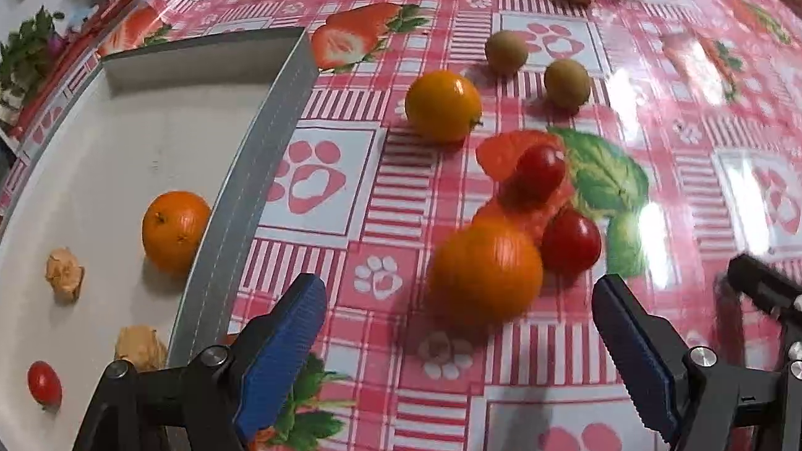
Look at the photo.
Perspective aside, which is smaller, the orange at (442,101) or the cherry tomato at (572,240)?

cherry tomato

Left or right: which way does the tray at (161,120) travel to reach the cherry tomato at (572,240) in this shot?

right

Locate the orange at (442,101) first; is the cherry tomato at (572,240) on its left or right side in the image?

right

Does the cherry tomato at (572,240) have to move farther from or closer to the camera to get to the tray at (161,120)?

farther

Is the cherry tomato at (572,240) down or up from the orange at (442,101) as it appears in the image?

down

